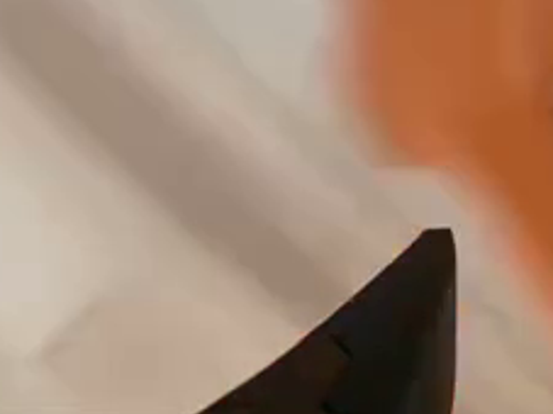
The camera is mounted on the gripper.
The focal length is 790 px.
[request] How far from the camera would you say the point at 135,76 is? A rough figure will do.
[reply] 0.25m
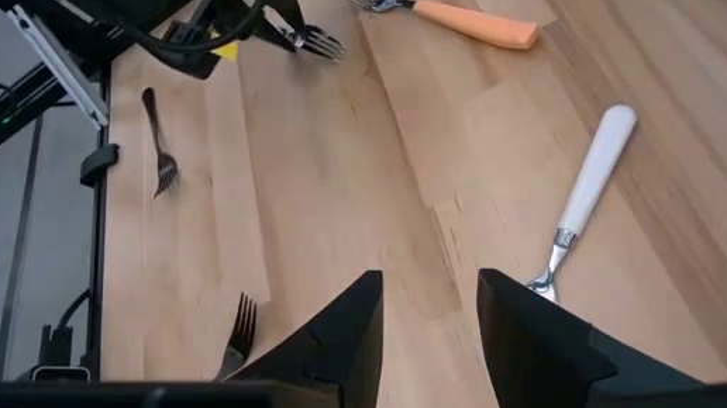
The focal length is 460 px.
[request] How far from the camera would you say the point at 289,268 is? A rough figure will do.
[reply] 0.35m
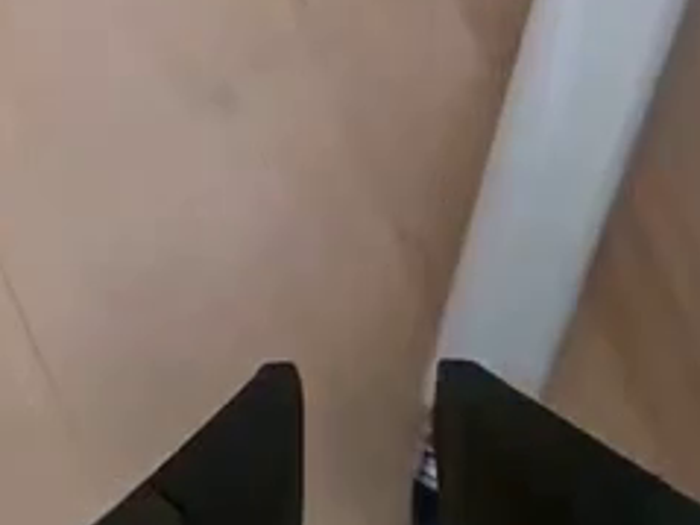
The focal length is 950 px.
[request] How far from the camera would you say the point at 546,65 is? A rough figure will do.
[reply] 0.11m
